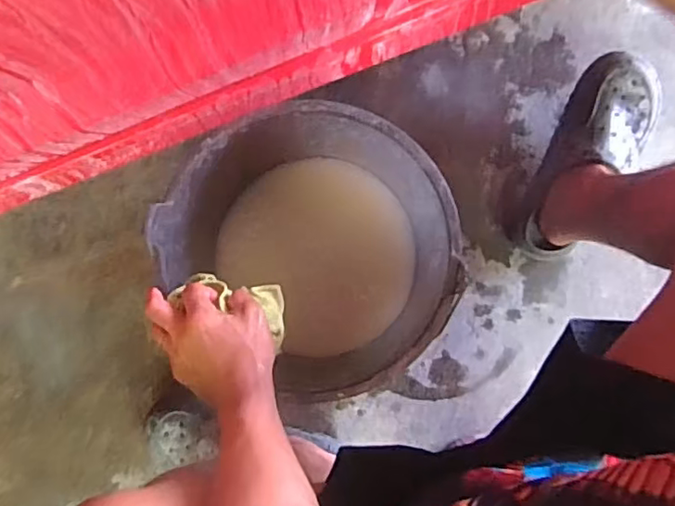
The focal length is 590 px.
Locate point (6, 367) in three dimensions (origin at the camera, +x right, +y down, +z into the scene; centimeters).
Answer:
(-49.4, 17.1, 86.8)

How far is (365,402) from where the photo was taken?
873 millimetres

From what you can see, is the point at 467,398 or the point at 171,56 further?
the point at 467,398

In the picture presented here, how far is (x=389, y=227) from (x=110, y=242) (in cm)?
42.1

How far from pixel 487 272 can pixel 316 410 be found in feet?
1.052

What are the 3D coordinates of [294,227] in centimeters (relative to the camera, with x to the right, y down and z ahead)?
(-6.3, -3.7, 86.5)

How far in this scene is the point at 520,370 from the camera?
0.867 metres

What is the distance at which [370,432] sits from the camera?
34.17 inches

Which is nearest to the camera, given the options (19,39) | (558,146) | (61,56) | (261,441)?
(19,39)

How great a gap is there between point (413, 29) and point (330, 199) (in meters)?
0.268

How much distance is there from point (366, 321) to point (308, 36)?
1.414 feet

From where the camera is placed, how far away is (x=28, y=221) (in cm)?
86.4

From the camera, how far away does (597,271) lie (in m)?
0.874

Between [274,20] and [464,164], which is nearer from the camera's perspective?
[274,20]

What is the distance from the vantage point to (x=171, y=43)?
48.7 cm

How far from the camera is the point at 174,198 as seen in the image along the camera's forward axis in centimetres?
60.2

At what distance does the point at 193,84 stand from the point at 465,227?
0.473m

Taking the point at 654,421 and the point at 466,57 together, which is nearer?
the point at 654,421

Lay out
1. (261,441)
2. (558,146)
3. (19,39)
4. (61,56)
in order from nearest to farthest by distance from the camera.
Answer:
1. (19,39)
2. (61,56)
3. (261,441)
4. (558,146)

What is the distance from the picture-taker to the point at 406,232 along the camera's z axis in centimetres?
80.4

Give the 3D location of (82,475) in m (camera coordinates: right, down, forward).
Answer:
(-0.378, 0.330, 0.864)

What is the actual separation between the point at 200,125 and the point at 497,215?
0.449 m

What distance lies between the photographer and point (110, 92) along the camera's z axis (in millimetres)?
523
